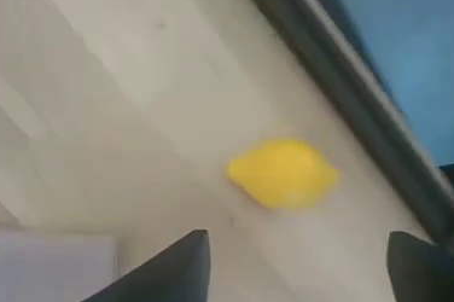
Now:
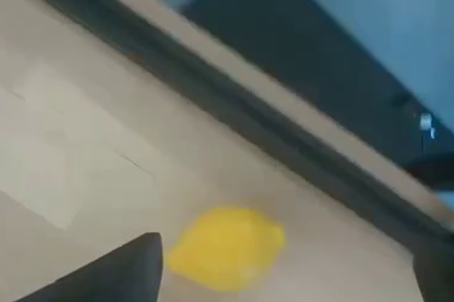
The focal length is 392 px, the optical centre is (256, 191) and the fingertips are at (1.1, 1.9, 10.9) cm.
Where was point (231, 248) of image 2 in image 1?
[287, 174]
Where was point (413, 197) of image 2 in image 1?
[438, 177]
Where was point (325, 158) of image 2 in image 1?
[390, 135]
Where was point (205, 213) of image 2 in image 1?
[274, 140]
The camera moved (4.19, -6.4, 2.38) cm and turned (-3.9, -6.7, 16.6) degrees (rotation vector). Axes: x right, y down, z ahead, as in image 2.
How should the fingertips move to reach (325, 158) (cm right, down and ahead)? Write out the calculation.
Match in image 1: (390, 135)
Lens distortion: small
Without the rotation = (390, 135) rotated by (3.9, 6.7, -16.6) degrees = (418, 59)
Disparity in y = 59 − 158 = -99 px
Pixels from centre = 59 − 191 = -132 px
Depth = (focal length × move down − pixels from centre × move ahead) ÷ disparity = (392 × (-6.4) − (-132) × 2.38) ÷ (-99) = (-2508.8 − (-314.16)) ÷ (-99) = -2194.64 ÷ (-99) = 22.2 cm
Right of the camera = (x − centre x) × depth ÷ focal length = (325 − 256) × 22.2 ÷ 392 = 3.9 cm
Down from the camera = (y − centre y) × depth ÷ focal length = (158 − 191) × 22.2 ÷ 392 = -1.9 cm
Offset = (right, down, depth) − fingertips = (3.9, -1.9, 22.2) − (1.1, 1.9, 10.9) = (2.8, -3.8, 11.3) cm
Is that point where the fingertips would close? no
